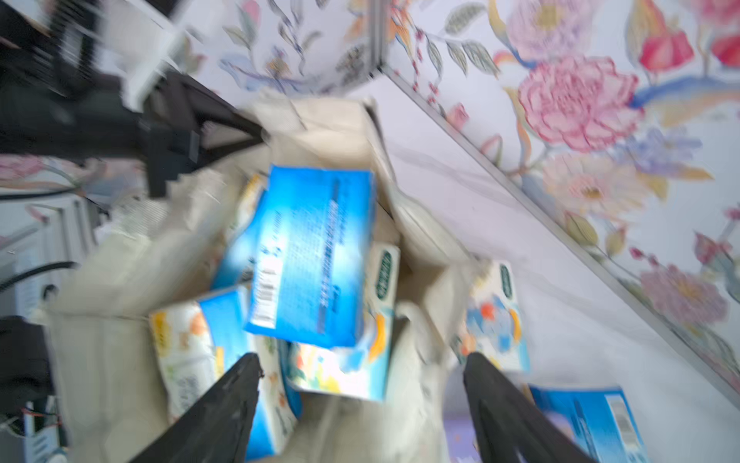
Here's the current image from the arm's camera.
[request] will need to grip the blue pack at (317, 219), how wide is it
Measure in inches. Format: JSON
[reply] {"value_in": 3.5}
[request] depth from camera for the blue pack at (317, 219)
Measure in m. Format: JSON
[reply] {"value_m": 0.215}
